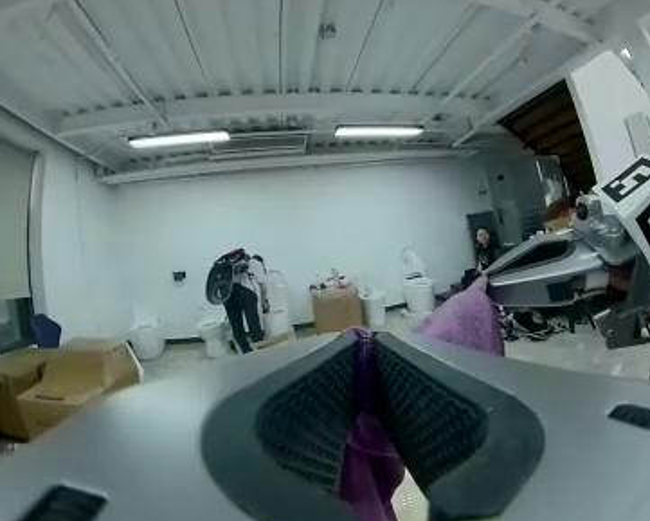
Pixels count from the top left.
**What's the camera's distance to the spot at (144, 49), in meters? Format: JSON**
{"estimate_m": 1.683}

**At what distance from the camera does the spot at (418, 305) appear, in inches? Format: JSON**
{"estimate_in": 171.7}

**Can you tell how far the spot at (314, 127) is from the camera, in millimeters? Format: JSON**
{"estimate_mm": 3618}

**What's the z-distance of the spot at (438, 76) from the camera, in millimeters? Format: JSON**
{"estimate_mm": 2468}

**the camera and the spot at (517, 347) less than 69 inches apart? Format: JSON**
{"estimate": false}

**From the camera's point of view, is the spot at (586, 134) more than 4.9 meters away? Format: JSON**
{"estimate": false}

